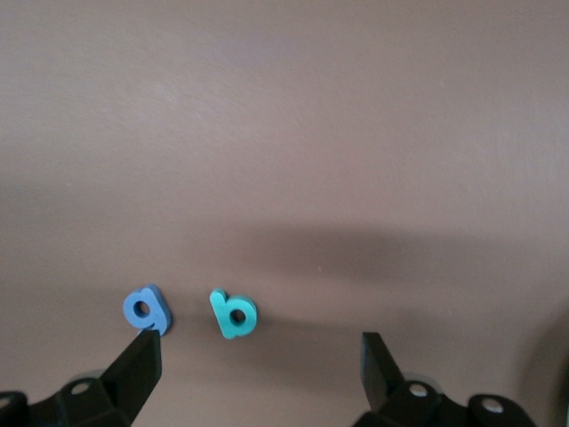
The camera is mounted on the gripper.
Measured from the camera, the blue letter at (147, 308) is 22.3 centimetres away.
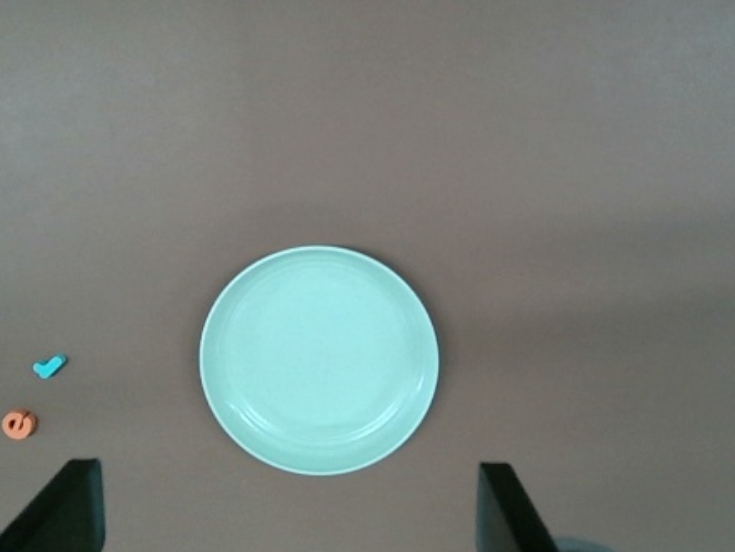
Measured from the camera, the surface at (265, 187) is 53.0 centimetres away.
